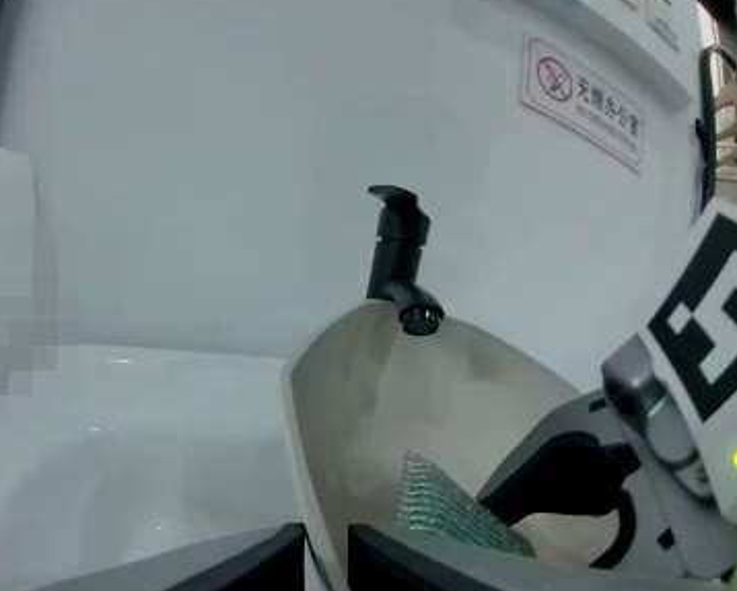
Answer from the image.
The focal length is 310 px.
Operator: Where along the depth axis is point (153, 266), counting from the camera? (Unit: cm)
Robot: 30.9cm
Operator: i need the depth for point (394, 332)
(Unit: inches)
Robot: 8.6in
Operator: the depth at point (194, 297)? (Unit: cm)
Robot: 32.5cm
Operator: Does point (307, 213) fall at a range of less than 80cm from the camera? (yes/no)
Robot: yes
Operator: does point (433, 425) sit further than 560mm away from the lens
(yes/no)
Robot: no
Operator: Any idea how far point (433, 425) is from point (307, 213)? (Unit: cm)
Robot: 25.2cm
